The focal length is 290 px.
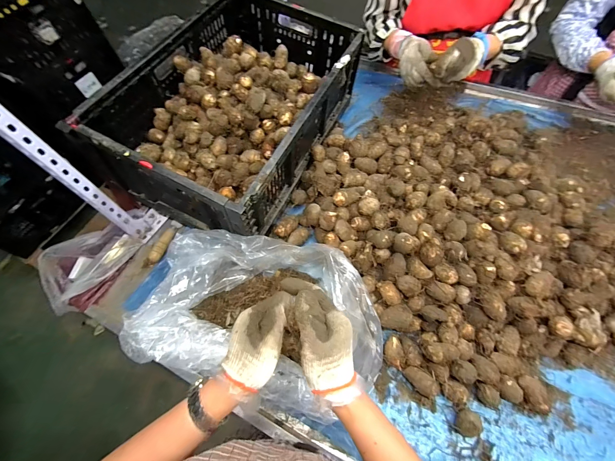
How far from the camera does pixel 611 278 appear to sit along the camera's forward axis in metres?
0.53

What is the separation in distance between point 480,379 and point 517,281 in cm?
19.8

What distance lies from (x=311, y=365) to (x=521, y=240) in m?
0.51

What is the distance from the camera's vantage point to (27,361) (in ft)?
5.14

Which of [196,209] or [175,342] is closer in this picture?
[175,342]

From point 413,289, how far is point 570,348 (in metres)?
0.30

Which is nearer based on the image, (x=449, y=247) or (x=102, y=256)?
(x=449, y=247)

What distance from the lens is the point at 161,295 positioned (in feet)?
1.83

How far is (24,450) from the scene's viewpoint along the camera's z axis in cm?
138.3

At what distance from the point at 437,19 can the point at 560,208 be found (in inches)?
22.72

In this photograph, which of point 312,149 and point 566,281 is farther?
point 312,149

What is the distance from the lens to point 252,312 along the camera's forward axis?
345 millimetres

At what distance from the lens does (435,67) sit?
0.68m

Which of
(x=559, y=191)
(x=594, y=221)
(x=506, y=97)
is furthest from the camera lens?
(x=506, y=97)

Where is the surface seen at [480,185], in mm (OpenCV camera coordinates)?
(405, -107, 670)

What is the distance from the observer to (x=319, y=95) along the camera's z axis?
0.61 metres

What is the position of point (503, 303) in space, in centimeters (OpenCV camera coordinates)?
(36.0, 13.4, 52.3)

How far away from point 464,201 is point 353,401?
1.669 feet

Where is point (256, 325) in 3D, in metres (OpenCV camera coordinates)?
(-0.059, 0.110, 0.331)

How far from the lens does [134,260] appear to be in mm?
701

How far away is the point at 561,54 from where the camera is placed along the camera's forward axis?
76.1 cm

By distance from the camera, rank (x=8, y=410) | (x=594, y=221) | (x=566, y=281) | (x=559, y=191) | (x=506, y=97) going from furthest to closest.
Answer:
(x=8, y=410) > (x=506, y=97) > (x=559, y=191) > (x=594, y=221) > (x=566, y=281)

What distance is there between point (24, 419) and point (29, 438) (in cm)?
9.3
